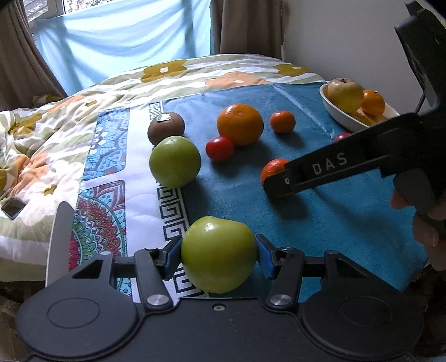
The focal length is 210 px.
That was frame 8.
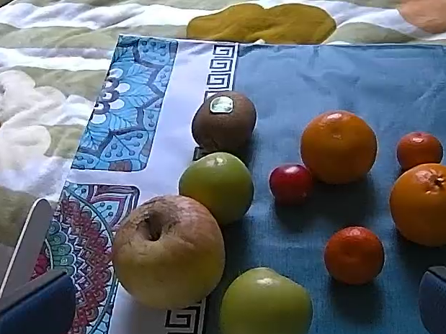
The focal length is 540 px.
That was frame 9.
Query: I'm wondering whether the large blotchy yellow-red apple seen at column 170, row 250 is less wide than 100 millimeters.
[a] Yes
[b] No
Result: a
